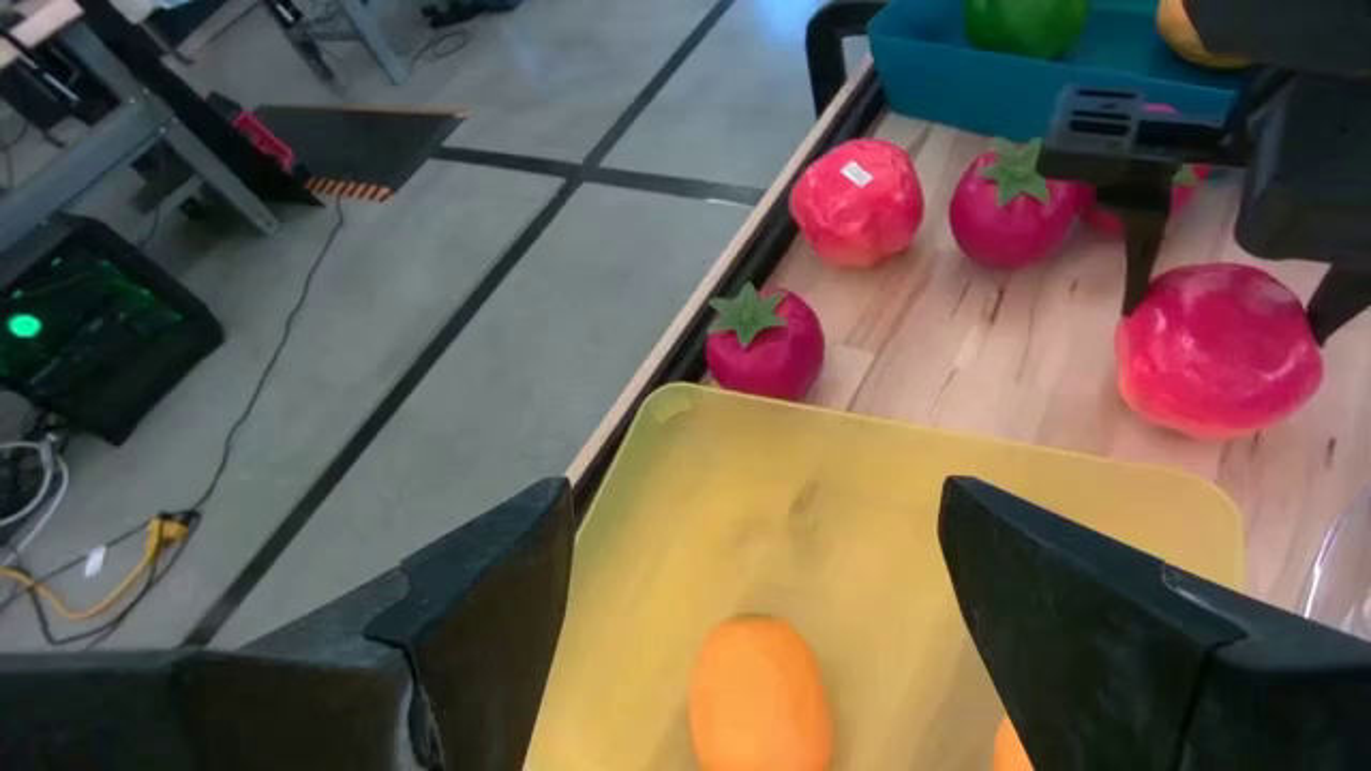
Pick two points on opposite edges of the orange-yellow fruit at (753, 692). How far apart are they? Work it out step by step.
Real size ≈ 5.4 cm
Edge pixels: (690, 692), (823, 692)
Size in the image = 823 - 690 = 133 px
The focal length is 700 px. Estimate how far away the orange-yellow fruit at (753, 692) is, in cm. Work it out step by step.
Depth = focal length × real size / size in the image = 700 × 5.4 / 133 = 28.4 cm
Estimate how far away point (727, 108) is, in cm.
211.1
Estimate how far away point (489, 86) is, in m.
2.678
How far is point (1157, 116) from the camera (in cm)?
27.2
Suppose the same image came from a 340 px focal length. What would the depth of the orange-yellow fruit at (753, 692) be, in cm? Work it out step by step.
Depth = focal length × real size / size in the image = 340 × 5.4 / 133 = 13.8 cm
